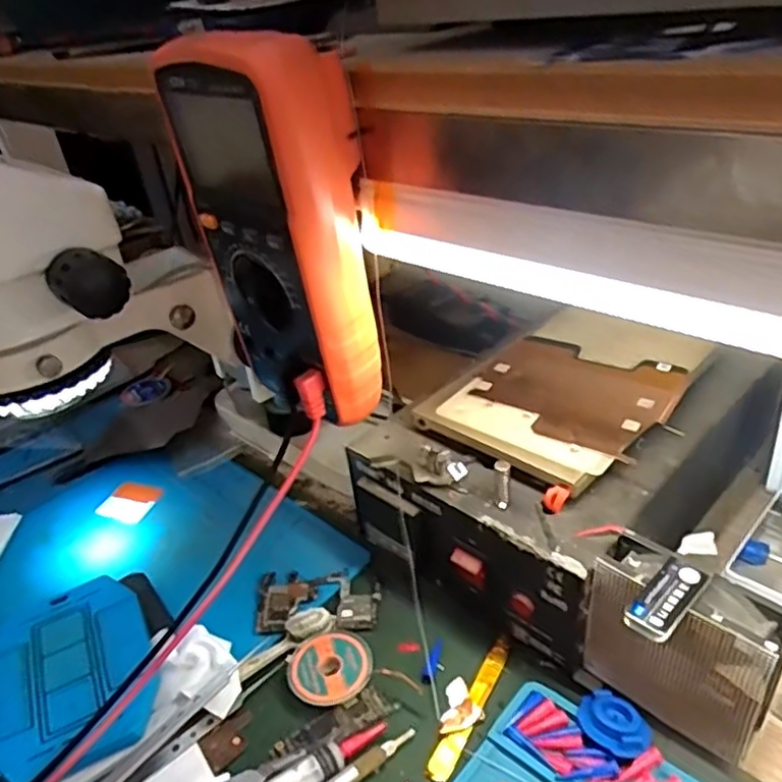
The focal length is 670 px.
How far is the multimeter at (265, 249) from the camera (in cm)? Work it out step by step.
Edge pixels: (232, 32), (354, 424)
Physical span ≈ 19.2 cm
Span in pixels = √((354 − 232)² + (424 − 32)²) = 411 px
Distance from the camera = focal length × physical span ÷ span in pixels = 670 × 19.2 ÷ 411 = 31.3 cm
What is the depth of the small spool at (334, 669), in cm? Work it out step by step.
Edge pixels: (286, 669), (373, 669)
Physical span ≈ 4.8 cm
Span in pixels = 373 − 286 = 87 px
Distance from the camera = focal length × physical span ÷ span in pixels = 670 × 4.8 ÷ 87 = 37.0 cm
